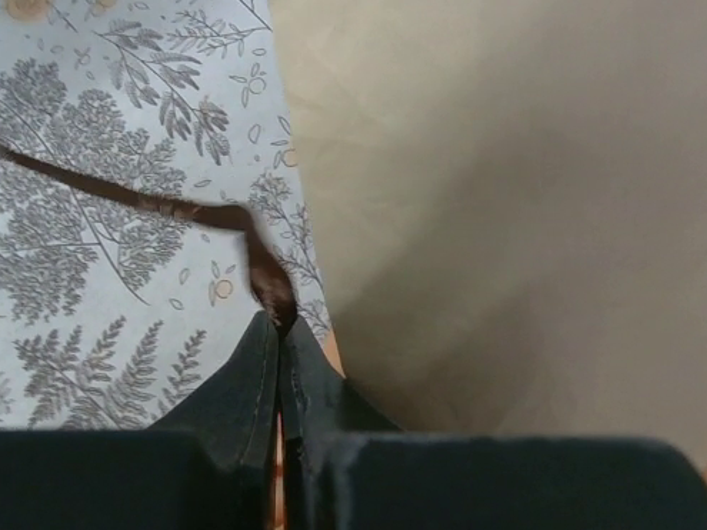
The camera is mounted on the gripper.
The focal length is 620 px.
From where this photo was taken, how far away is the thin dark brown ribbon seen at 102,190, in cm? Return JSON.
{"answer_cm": 27.2}
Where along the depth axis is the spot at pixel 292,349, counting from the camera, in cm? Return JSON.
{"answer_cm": 11.7}
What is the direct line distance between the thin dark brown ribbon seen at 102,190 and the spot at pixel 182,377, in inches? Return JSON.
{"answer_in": 3.8}
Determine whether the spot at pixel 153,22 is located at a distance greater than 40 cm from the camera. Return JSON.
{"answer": false}
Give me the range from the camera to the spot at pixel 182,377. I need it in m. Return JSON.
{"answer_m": 0.241}
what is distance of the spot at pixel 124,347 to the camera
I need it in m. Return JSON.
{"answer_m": 0.249}
